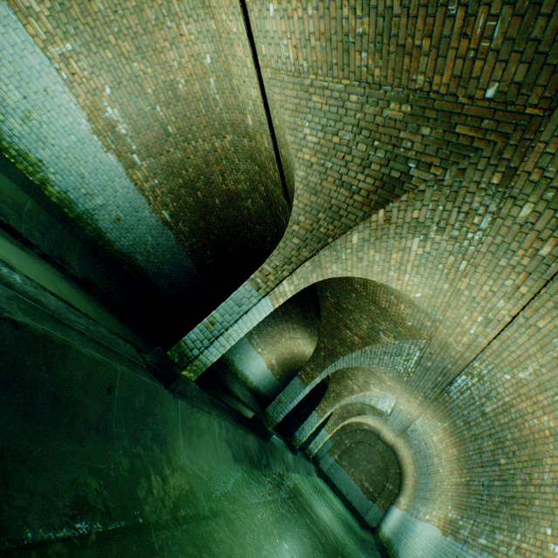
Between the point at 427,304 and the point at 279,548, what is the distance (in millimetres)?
4829

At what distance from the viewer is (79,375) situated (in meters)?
2.34

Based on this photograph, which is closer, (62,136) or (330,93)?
(330,93)

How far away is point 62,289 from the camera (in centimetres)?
477

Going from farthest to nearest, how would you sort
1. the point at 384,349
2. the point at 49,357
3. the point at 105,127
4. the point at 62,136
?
the point at 384,349 → the point at 105,127 → the point at 62,136 → the point at 49,357

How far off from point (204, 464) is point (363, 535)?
14.2 m

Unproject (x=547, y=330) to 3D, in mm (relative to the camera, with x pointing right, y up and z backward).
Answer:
(3741, -709, -3881)

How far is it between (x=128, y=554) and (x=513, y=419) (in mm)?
6382

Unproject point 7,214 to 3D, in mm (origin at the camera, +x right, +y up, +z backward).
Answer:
(-4643, 1096, -4770)

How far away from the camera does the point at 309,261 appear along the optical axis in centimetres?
442

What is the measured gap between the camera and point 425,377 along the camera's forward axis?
25.0 feet

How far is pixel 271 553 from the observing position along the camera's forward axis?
392 cm

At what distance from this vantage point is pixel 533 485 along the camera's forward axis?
4.59 m

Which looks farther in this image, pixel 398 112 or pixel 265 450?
pixel 265 450

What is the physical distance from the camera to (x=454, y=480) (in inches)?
322

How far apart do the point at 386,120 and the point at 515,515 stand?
6739 mm

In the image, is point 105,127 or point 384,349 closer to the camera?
point 105,127

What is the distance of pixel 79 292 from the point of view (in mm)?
5477

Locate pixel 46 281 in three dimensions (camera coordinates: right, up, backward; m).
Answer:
(-3.72, -0.03, -4.47)

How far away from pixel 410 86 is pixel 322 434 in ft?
56.3

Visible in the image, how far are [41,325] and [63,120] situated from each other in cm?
530

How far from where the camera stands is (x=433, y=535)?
7660mm

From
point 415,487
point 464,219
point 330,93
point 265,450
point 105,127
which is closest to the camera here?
point 464,219
